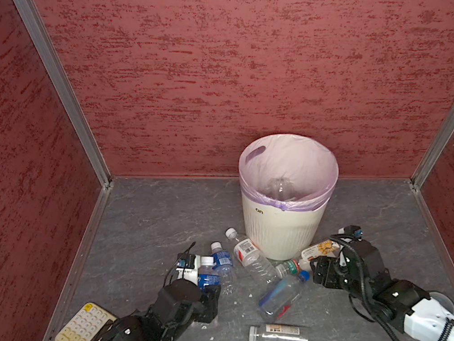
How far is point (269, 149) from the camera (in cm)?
96.6
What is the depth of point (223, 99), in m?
1.006
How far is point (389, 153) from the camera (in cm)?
117.0
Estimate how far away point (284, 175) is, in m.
1.042
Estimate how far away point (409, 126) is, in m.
1.086
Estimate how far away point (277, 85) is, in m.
0.966
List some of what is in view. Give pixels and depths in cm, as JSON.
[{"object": "white ribbed waste bin", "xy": [276, 234], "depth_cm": 89.9}, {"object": "purple bin liner bag", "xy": [286, 172], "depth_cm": 103.9}]
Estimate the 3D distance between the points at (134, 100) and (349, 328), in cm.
92.3
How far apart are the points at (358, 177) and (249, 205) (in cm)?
58.7
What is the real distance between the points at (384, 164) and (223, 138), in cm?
60.5
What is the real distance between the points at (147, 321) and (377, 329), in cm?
62.7
